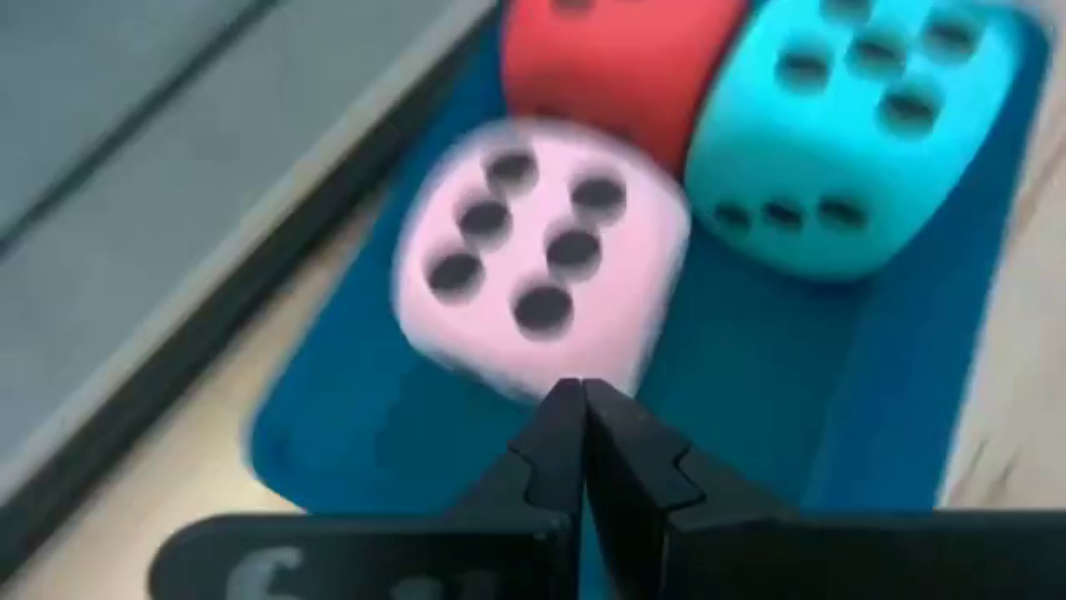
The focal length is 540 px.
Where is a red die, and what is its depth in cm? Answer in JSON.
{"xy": [608, 59], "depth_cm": 18.1}
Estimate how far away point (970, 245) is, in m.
0.169
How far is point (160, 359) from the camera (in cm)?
23.7
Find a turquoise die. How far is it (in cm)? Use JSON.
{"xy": [860, 90], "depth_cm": 16.1}
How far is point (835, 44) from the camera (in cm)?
16.8
